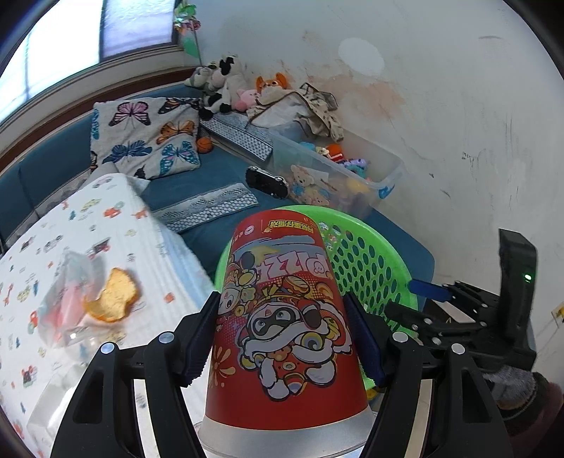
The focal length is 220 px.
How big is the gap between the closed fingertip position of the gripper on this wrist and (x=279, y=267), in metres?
0.041

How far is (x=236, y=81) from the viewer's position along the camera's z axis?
87.9 centimetres

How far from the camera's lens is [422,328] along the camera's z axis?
142 millimetres

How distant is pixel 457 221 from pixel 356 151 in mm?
489

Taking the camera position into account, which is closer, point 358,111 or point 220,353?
point 220,353

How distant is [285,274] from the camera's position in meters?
0.094

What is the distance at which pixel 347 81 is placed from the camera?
2.137 feet

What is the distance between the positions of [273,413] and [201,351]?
0.128 feet

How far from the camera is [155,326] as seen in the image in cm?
19.3

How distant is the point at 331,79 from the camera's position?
2.252 ft

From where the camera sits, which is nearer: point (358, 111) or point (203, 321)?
point (203, 321)

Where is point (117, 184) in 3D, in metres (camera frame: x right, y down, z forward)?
(-0.331, -0.113, 0.336)

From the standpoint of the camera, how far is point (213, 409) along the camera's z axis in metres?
0.062

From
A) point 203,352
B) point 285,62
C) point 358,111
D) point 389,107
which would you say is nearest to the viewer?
point 203,352

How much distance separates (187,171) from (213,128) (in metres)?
0.297

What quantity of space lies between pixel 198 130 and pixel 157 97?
317 mm

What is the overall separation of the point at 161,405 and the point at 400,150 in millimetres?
871

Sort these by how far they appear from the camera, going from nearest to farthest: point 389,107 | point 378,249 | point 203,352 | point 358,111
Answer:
point 203,352 < point 378,249 < point 389,107 < point 358,111

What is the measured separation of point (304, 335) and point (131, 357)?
0.071 m

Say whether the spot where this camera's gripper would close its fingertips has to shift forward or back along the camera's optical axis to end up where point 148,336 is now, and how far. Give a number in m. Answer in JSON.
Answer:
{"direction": "forward", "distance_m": 0.053}

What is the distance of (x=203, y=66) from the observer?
1.034m

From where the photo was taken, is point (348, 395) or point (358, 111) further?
point (358, 111)

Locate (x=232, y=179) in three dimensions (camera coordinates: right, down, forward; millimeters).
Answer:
(-208, -257, 879)

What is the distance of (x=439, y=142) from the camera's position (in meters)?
0.539

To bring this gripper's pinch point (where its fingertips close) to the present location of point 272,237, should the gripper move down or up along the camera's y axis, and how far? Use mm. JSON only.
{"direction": "up", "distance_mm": 36}

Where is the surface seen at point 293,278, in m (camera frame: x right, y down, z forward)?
(0.005, 0.017, 0.092)

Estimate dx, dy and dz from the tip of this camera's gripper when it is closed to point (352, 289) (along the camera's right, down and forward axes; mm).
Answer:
(136, 60, 260)
